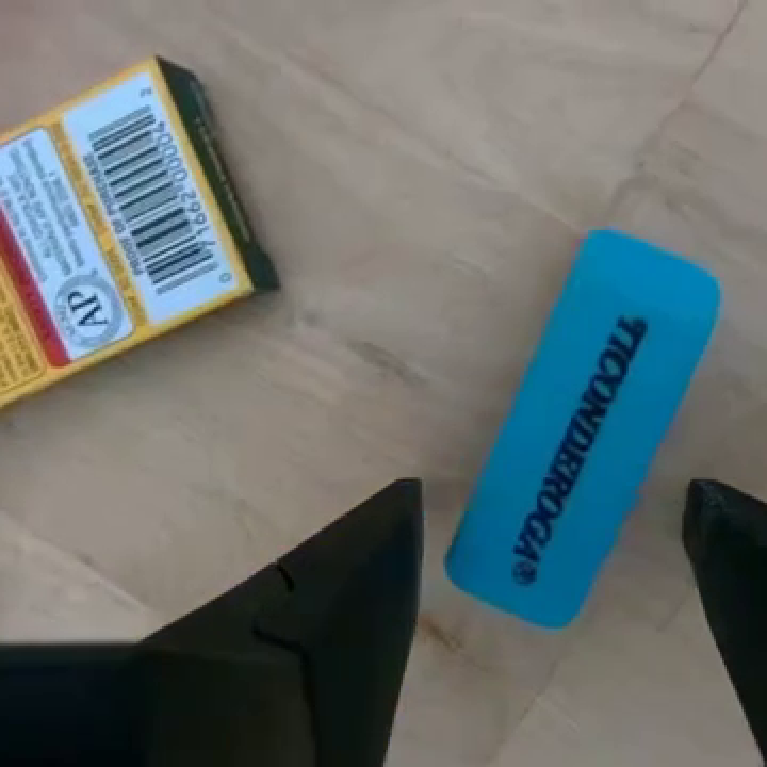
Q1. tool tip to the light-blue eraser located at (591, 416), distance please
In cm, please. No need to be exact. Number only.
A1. 2

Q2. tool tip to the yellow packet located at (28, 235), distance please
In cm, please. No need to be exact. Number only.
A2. 9

